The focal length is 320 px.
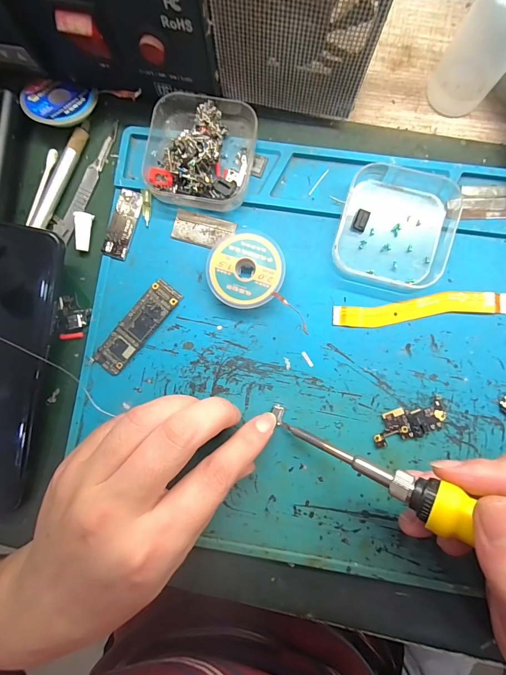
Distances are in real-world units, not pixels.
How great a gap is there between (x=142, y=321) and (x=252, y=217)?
0.095m

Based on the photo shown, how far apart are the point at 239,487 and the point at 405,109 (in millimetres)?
260

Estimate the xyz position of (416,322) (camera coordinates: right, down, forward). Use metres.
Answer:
(0.098, -0.009, 0.194)

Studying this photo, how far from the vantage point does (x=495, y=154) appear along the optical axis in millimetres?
200

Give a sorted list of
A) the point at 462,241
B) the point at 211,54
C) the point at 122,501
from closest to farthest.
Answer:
the point at 122,501, the point at 211,54, the point at 462,241

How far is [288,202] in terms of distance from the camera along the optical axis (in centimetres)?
20.2

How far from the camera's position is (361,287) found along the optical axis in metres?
0.197

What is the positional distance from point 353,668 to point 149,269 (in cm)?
39.8

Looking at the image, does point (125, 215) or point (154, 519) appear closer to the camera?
point (154, 519)

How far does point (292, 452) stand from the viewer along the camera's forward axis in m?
0.193

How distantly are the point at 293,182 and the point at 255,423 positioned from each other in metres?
0.150

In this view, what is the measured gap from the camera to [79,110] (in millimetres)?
200

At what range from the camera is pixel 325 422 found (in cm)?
19.3

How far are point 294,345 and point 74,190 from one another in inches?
6.89

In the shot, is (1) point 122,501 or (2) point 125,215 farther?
(2) point 125,215

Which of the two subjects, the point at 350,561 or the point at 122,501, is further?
the point at 350,561

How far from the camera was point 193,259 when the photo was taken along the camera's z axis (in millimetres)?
202

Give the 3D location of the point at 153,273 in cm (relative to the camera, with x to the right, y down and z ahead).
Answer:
(-6.3, -4.0, 20.4)

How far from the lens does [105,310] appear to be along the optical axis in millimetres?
203

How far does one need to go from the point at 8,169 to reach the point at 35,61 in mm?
63

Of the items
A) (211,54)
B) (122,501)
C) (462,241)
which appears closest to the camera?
(122,501)

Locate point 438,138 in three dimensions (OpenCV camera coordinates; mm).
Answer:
(118, -127, 204)

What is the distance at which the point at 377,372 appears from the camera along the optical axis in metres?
0.194
